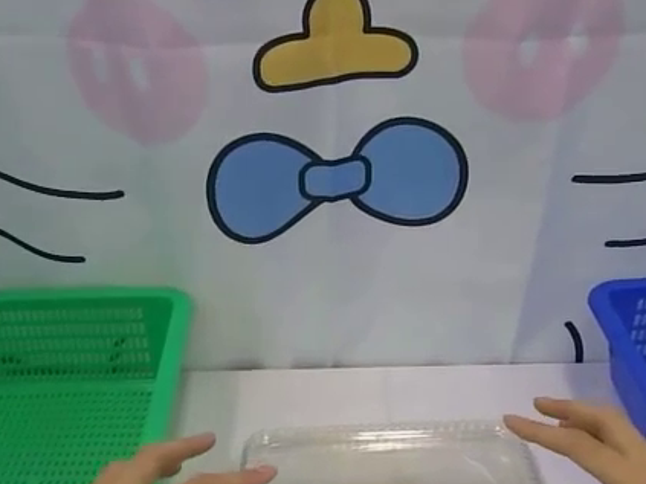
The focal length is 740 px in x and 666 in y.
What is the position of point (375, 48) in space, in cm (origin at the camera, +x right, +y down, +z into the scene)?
(3.9, -15.9, 60.5)

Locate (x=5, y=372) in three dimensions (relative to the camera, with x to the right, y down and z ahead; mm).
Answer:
(-314, 140, 708)

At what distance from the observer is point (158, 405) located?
544 millimetres

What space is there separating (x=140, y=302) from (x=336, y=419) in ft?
0.707

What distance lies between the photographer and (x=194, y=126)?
1.945 ft

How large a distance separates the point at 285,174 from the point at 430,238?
14.5 cm

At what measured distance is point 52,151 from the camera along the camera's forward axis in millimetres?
630

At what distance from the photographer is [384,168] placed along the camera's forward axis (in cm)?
65.2

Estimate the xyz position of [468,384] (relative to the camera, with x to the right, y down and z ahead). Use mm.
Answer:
(142, 152, 709)

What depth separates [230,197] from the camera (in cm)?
61.9

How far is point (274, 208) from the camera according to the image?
2.092 feet

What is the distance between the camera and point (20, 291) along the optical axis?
26.43 inches

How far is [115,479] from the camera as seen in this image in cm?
40.4

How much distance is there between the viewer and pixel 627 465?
0.411m

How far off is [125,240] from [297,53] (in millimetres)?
233

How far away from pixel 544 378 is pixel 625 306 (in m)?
0.109
